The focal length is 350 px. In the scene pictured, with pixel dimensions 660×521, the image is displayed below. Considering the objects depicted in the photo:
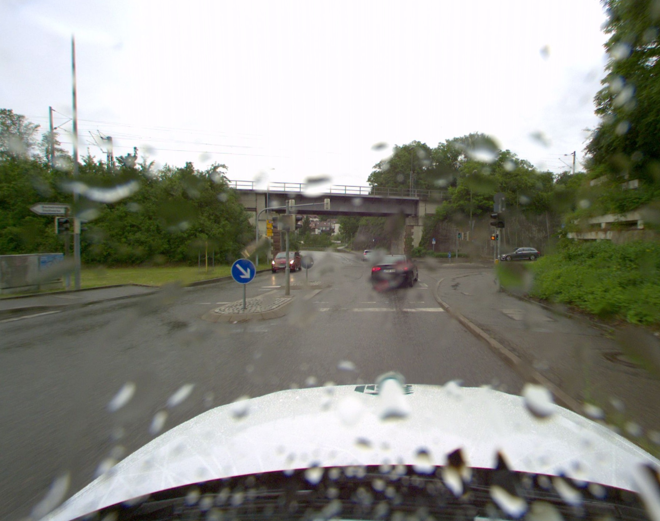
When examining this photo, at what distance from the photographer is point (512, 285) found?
11.7 metres

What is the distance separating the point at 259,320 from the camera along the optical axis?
8542 mm

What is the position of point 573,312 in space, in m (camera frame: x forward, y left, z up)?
(7.12, -5.39, -1.15)

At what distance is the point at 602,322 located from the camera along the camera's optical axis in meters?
6.04

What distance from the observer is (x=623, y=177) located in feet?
36.1

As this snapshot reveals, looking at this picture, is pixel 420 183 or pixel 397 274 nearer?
pixel 397 274

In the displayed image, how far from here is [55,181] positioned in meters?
32.1

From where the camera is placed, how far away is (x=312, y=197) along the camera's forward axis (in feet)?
153

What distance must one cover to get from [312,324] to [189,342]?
9.48 feet

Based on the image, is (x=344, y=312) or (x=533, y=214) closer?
(x=344, y=312)

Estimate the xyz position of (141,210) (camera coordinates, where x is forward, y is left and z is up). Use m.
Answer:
(33.56, 16.24, 4.42)

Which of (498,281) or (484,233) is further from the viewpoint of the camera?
(484,233)

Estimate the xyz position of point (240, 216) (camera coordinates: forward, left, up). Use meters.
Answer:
(36.47, 8.54, 4.32)

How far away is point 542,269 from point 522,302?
10.5 feet

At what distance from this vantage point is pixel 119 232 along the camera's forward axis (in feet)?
100

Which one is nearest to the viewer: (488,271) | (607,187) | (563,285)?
(563,285)

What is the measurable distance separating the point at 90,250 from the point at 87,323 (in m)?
24.1

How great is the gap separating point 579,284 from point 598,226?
205 inches

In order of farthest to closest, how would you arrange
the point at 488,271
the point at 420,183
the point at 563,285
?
the point at 420,183, the point at 488,271, the point at 563,285

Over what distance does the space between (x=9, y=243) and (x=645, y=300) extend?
37219 mm

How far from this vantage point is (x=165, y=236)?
31717mm

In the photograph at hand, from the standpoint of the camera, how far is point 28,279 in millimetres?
14404

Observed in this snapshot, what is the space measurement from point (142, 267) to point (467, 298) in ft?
92.0
